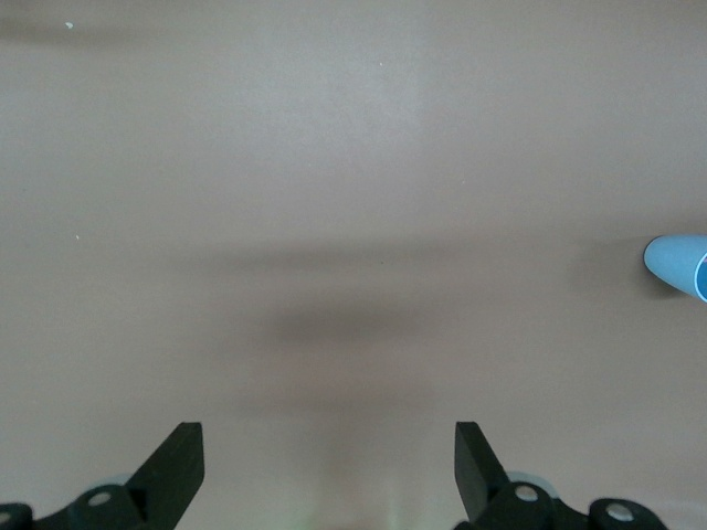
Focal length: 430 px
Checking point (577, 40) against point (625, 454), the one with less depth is point (577, 40).
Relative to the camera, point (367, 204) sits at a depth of 21.6 in.
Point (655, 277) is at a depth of 23.2 in.
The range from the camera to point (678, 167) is 21.6 in.
